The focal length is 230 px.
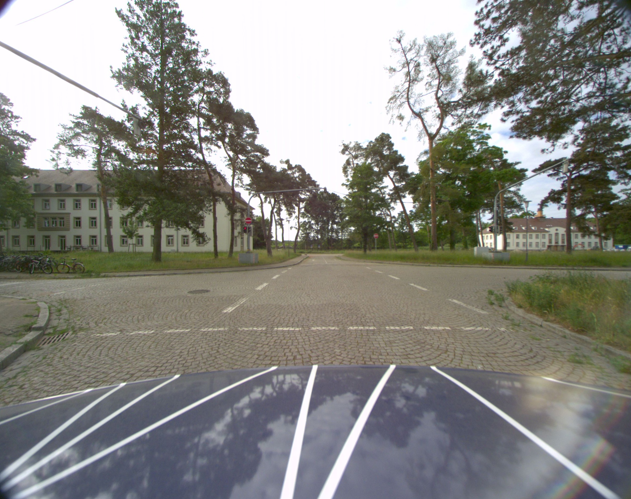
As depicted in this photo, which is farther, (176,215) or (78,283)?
(176,215)

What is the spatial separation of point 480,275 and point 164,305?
16.3 meters

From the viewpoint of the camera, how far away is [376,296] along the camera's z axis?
7865mm

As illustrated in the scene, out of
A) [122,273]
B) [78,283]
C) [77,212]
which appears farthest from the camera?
[77,212]

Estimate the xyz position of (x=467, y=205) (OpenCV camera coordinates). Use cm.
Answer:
(2086, -595, 3134)

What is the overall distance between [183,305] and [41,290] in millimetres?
7905

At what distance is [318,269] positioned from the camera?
703 inches

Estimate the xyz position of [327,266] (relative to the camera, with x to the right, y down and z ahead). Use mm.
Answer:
(1130, 1534, 20509)

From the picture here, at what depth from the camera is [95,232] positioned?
44158mm

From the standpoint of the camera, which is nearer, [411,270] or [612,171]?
[411,270]

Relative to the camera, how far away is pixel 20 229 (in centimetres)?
4445

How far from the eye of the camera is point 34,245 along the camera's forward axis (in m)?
44.4

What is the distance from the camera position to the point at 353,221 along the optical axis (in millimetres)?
34469

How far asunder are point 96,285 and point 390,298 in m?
13.1

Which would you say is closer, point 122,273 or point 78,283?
point 78,283

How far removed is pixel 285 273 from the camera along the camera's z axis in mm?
14875

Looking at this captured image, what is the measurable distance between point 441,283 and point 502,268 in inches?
467

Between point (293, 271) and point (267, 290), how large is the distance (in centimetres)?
671

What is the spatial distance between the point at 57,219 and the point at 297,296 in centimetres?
6520

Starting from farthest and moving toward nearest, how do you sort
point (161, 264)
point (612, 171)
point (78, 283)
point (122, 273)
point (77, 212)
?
point (77, 212)
point (612, 171)
point (161, 264)
point (122, 273)
point (78, 283)

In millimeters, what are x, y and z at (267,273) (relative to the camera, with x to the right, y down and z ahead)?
(-3160, 1581, 15235)

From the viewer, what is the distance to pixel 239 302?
23.4ft

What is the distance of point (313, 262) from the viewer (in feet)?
85.6
